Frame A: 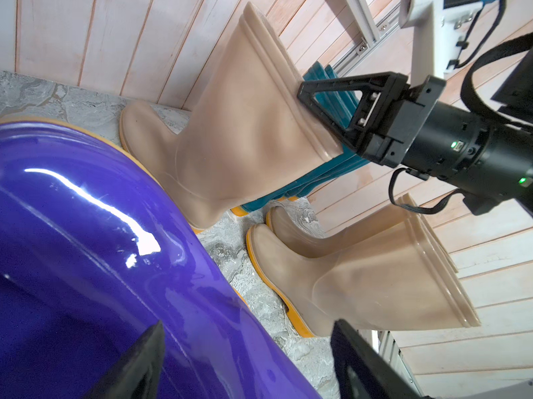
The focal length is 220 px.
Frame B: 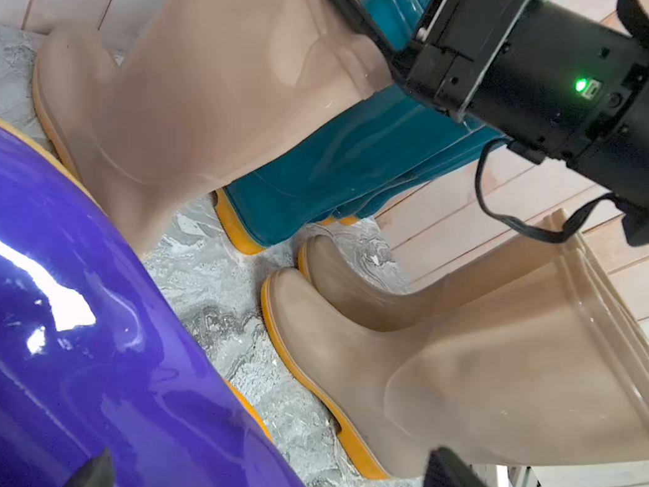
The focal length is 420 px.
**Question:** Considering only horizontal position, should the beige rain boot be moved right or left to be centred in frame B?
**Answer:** left

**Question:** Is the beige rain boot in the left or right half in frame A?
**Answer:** right

